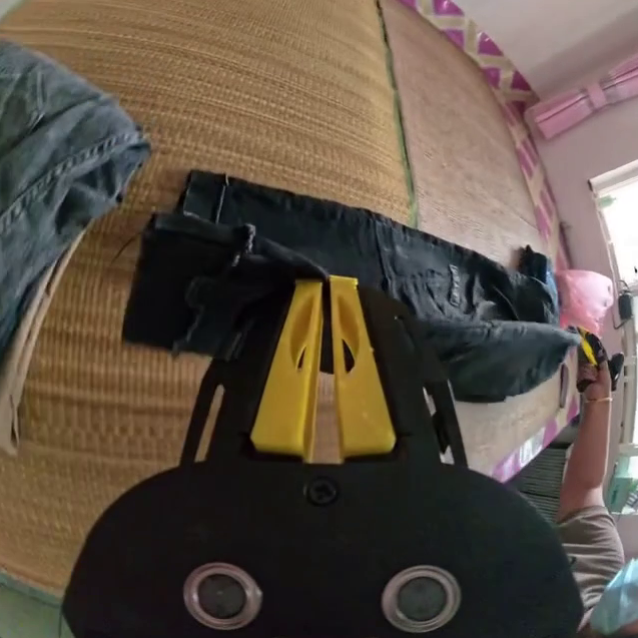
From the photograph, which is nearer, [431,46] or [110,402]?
[110,402]

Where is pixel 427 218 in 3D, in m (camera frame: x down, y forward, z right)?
(-0.233, 0.609, 0.258)

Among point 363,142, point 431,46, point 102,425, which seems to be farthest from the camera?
point 431,46

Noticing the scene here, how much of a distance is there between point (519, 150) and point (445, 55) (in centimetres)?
71.7

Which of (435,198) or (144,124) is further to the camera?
(435,198)

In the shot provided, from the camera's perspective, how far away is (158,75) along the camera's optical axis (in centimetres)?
32.3

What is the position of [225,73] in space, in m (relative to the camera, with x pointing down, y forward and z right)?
(-0.452, 0.384, -0.185)

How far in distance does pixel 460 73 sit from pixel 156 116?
153.2 centimetres

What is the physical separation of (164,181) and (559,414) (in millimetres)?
1681

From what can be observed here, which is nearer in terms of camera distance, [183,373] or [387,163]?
[183,373]

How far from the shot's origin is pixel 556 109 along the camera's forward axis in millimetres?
1205

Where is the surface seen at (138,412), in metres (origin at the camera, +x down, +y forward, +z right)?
(0.122, 0.304, -0.221)

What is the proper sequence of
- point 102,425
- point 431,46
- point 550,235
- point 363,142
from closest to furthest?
point 102,425 → point 363,142 → point 431,46 → point 550,235

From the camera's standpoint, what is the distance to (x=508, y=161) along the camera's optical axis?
1.05 meters

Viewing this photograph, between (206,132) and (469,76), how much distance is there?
5.332 ft

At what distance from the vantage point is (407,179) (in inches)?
23.26

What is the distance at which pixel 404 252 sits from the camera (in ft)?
1.74

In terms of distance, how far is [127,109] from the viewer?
0.30m

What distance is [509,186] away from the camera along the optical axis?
3.193 ft

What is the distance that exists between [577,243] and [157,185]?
234.4 cm

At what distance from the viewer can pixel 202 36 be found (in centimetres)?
35.8

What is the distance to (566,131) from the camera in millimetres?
1309

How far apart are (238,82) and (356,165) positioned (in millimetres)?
290
